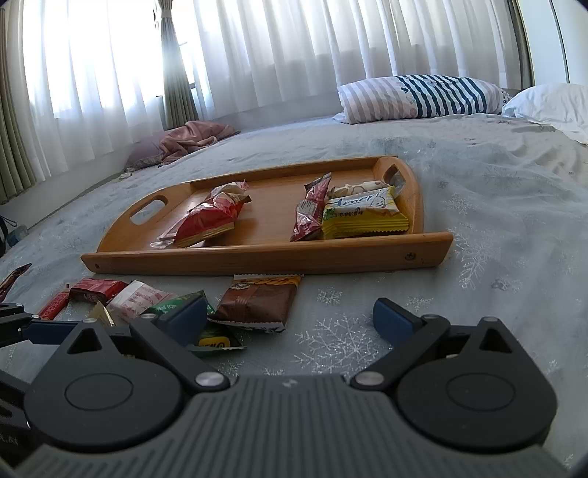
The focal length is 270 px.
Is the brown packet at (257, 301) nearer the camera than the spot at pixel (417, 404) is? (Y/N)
N
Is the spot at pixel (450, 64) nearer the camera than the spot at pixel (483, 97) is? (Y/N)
N
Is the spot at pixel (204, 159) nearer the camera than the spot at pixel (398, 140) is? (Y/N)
N
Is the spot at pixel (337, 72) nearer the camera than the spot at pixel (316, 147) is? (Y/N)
N
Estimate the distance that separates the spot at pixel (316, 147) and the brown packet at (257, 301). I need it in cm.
54.5 cm
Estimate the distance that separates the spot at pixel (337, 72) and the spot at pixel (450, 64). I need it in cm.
69.7 cm
